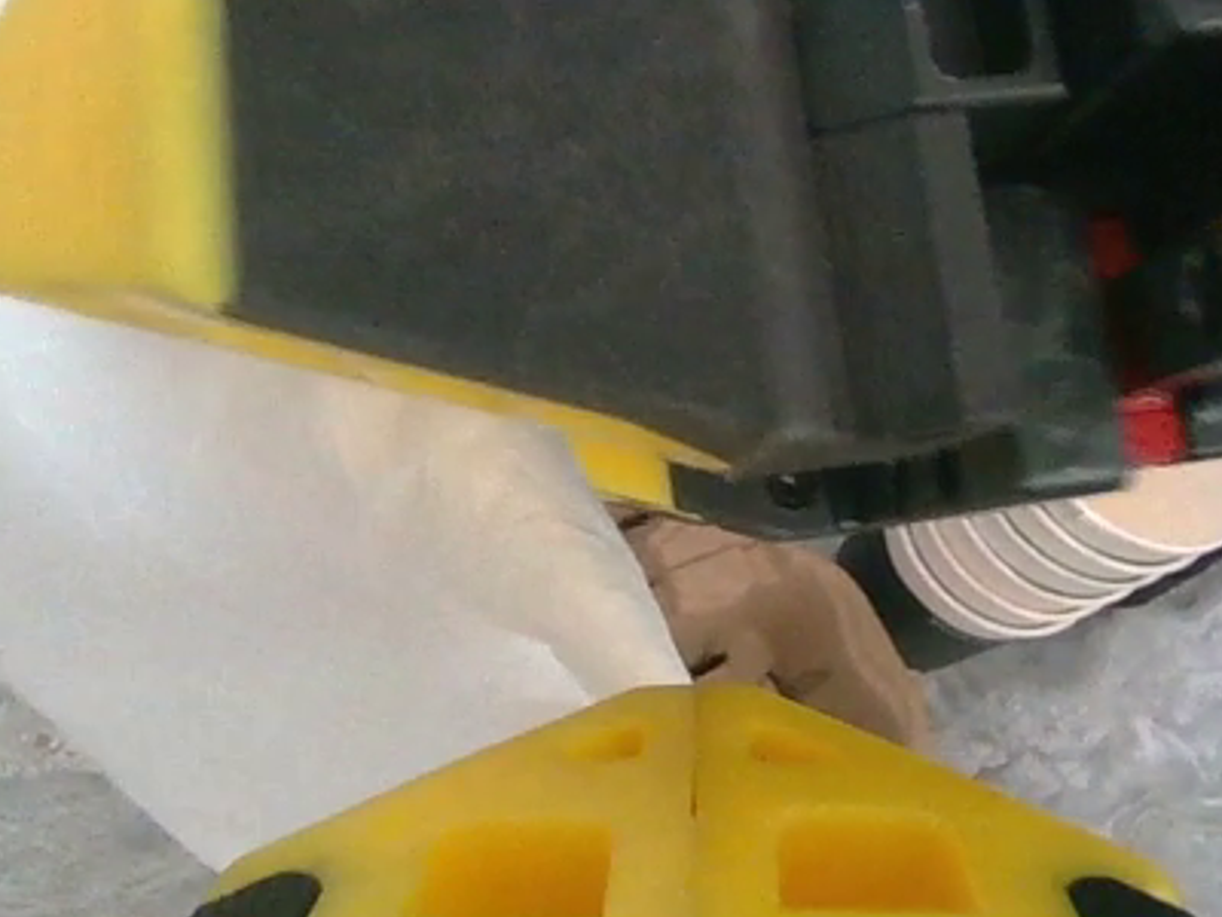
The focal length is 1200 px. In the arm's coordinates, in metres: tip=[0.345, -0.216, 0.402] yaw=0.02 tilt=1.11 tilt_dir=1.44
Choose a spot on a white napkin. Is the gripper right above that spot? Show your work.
White napkin: pixel (282, 591)
Where the gripper would land: below the picture
Offset right in the picture ≈ -0.035 m
Offset up in the picture ≈ 0.021 m
Picture right, in the arm's axes = (cos(yaw), sin(yaw)) = (cos(0.02), sin(0.02)) = (1.000, 0.020)
Picture up, in the arm's axes = (-sin(yaw), cos(yaw)) = (-0.020, 1.000)
Move = offset right × picture right + offset up × picture up = -0.035 × (1.000, 0.020) + 0.021 × (-0.020, 1.000) = (-0.035, 0.020) m
Goal = tip + move = (0.345, -0.216) + (-0.035, 0.020) = (0.310, -0.196) m
Distance to move = √((-0.035)² + 0.020²) = 0.040 m
Lined up (within 0.02 m)? 0.040 ≥ 0.02, so no
